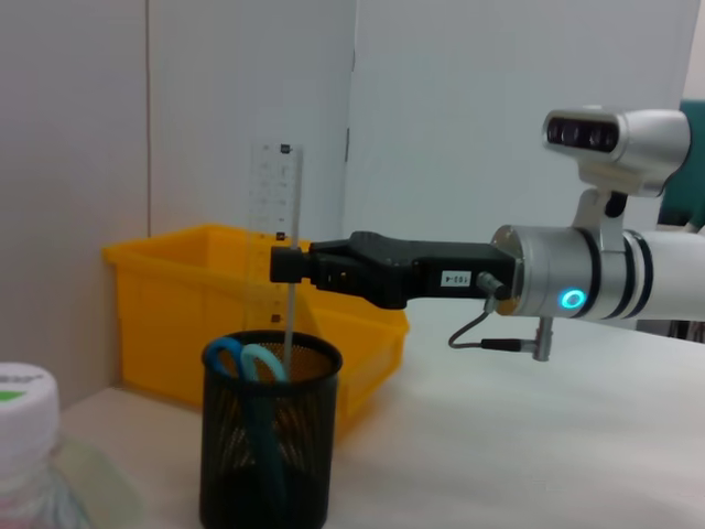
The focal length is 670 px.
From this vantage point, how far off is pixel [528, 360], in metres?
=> 0.682 metres
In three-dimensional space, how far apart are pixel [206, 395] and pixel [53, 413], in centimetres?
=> 20.8 centimetres
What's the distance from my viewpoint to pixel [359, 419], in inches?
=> 21.1 inches
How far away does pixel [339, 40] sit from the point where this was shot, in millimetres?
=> 832 millimetres
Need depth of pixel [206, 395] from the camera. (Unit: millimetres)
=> 383 millimetres
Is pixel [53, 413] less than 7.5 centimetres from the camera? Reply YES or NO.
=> NO
